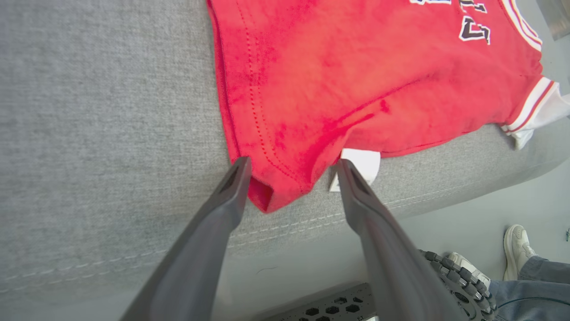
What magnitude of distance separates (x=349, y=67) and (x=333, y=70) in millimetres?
12

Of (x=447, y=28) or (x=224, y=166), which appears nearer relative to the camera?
(x=224, y=166)

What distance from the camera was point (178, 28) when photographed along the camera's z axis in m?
0.098

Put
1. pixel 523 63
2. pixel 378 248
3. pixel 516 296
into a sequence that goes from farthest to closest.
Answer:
pixel 516 296 > pixel 523 63 > pixel 378 248

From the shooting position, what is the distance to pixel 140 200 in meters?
0.094

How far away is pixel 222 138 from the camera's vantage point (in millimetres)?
106

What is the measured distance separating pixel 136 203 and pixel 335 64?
12.7 cm

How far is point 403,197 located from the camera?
171 millimetres

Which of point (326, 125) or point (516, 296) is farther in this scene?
point (516, 296)

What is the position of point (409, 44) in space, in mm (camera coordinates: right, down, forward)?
(88, -77, 150)

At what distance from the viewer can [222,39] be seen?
0.333 ft

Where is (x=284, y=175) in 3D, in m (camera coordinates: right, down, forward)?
(0.000, 0.012, 0.115)

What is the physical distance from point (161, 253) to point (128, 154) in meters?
0.050

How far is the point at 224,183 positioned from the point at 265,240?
0.062m

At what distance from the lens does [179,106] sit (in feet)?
0.319

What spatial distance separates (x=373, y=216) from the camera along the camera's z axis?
0.240 ft

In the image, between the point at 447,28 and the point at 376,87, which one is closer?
the point at 376,87

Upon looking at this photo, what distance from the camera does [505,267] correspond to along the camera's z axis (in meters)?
0.748

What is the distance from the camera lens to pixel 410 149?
15.7 cm

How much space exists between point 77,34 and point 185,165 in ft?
0.224

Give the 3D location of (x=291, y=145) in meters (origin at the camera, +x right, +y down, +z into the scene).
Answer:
(0.004, -0.005, 0.120)

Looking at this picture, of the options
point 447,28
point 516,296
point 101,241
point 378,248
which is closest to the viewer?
point 378,248

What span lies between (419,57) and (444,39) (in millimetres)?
48
